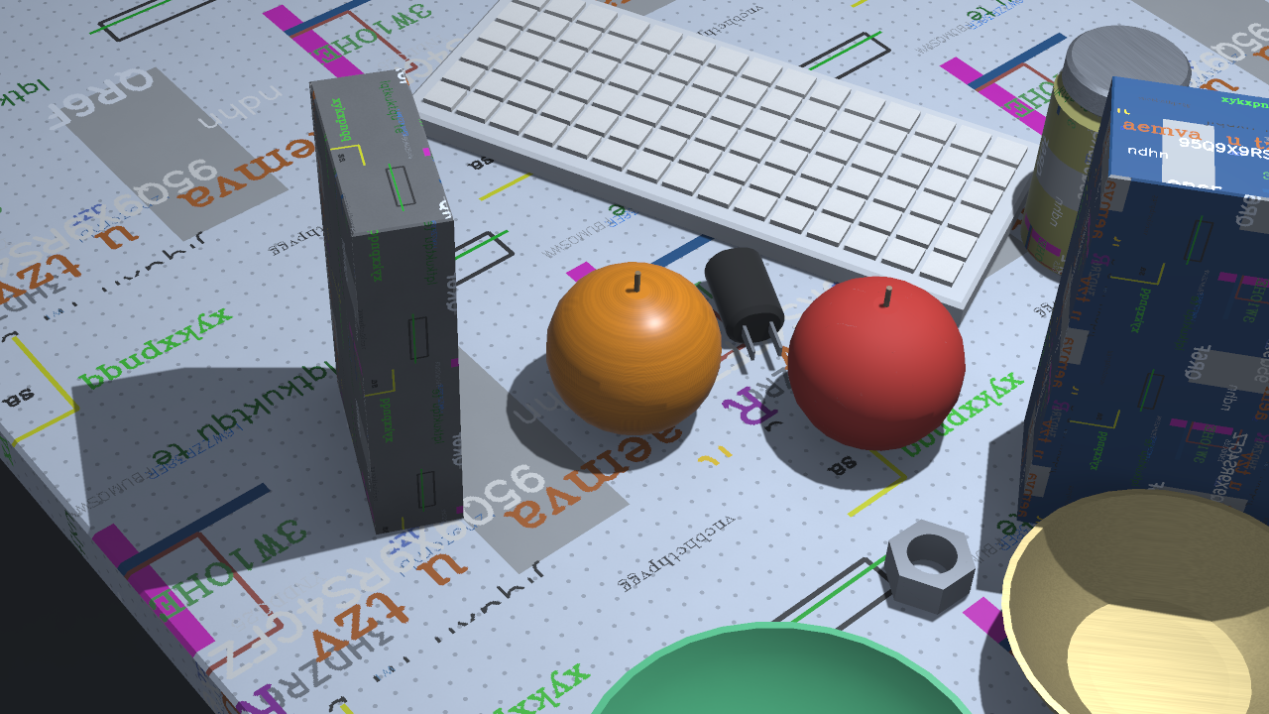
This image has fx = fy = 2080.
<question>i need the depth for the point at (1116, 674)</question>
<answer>32.6 inches.</answer>
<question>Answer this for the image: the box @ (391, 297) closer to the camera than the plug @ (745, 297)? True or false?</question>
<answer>True.</answer>
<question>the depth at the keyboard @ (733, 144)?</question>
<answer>40.6 inches.</answer>
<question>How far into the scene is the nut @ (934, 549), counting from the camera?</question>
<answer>34.0 inches.</answer>
